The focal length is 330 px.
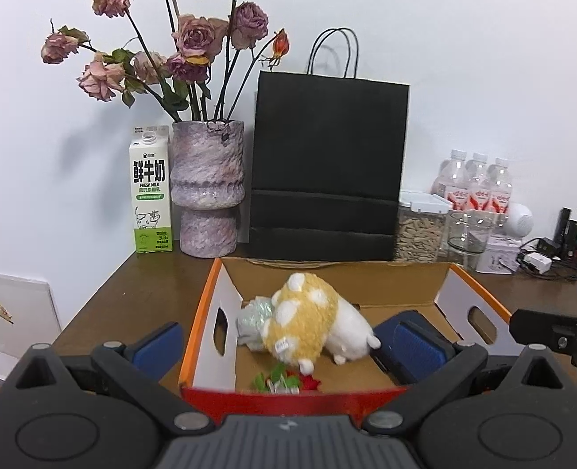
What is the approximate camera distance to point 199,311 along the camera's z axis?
0.29 metres

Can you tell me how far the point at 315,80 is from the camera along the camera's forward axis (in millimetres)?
498

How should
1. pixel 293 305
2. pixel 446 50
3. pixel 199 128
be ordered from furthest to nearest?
pixel 446 50 → pixel 199 128 → pixel 293 305

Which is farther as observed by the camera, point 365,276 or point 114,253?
point 114,253

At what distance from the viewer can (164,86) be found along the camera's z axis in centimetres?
48.0

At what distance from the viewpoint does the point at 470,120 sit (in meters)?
0.61

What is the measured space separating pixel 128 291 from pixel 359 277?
0.34 metres

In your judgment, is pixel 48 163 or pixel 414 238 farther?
pixel 48 163

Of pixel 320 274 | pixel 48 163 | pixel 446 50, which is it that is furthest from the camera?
pixel 48 163

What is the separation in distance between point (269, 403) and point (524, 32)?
0.90 m

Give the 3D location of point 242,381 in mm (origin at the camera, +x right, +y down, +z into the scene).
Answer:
(-45, 145, 301)

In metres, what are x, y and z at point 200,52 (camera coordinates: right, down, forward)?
(-0.118, -0.245, 0.387)

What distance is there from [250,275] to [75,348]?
9.62 inches

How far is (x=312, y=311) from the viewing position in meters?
0.29

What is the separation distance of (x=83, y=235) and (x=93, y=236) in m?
0.03

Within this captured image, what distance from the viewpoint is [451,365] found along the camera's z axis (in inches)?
3.10

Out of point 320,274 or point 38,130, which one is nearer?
point 320,274

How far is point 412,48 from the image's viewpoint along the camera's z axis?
56.3 centimetres

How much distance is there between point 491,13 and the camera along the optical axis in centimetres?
52.1

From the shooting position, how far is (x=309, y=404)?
8.19 inches

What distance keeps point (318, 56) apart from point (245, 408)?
601mm

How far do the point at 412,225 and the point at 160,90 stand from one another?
511mm

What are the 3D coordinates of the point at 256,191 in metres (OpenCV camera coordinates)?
(-0.054, -0.072, 0.547)
